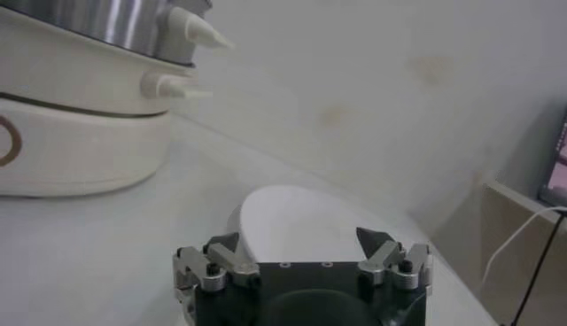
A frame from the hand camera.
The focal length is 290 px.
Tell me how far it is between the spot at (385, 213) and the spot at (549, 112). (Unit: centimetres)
My estimate is 42.6 centimetres.
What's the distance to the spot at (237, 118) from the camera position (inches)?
The camera is 26.7 inches from the spot at (237, 118).
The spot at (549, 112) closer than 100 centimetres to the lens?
yes
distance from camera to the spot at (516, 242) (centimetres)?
Its depth is about 60.8 centimetres.
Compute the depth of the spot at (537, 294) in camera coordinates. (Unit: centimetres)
I'd say 49.8 centimetres.
